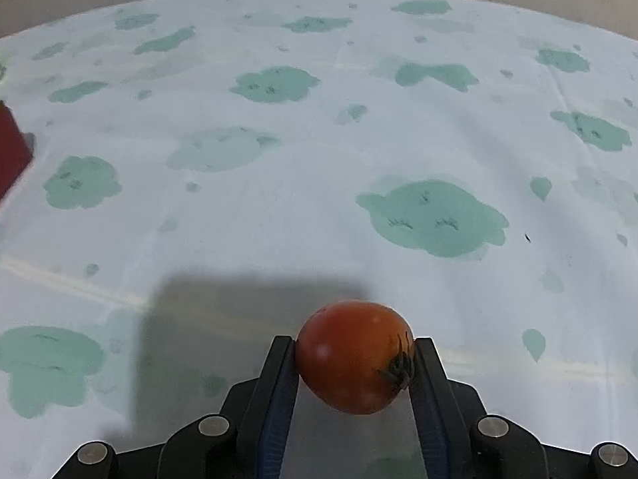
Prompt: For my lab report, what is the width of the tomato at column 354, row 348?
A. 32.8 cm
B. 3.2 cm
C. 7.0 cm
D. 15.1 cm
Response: B

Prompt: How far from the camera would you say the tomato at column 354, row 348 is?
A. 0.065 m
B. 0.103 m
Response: B

